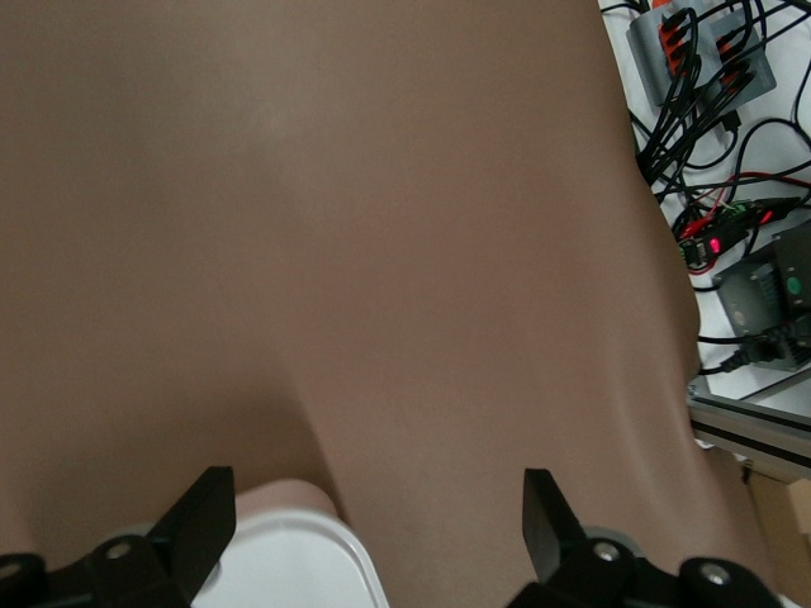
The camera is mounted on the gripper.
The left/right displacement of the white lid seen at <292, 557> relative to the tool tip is 65 millimetres to the left.
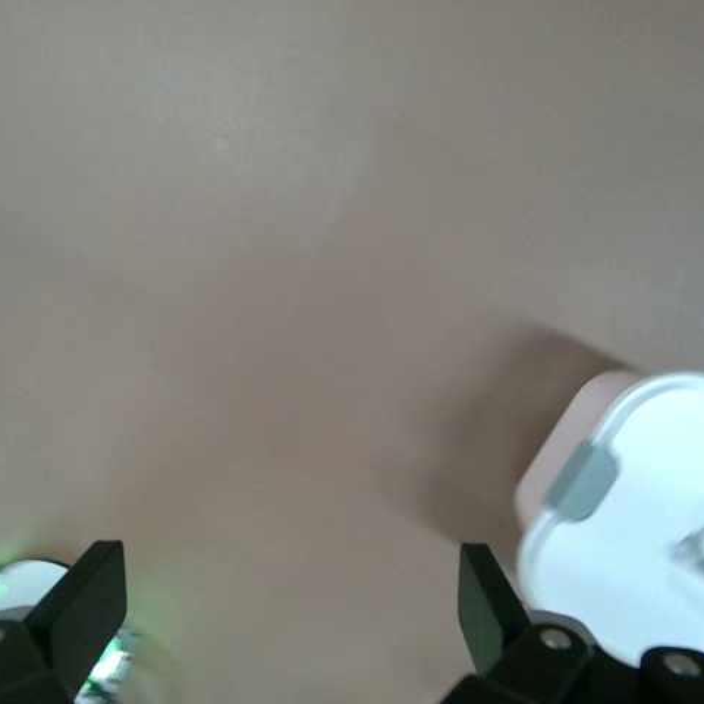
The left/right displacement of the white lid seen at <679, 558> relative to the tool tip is 296 millimetres to the right.
